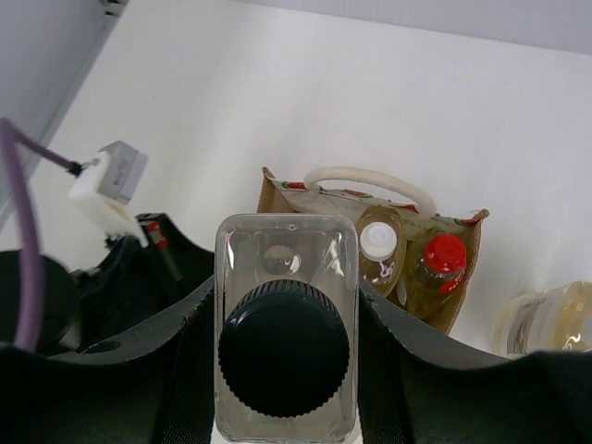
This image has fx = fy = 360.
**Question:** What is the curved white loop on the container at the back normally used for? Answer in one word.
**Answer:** Carrying

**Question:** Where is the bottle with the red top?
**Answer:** In the open bag or box

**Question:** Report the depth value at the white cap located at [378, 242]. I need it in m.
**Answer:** It's 0.301 m away.

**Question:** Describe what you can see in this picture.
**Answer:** Your black gripper is around a clear bottle with a black cap, above a white surface with an open handled container of bottles and another bottle off to the right.

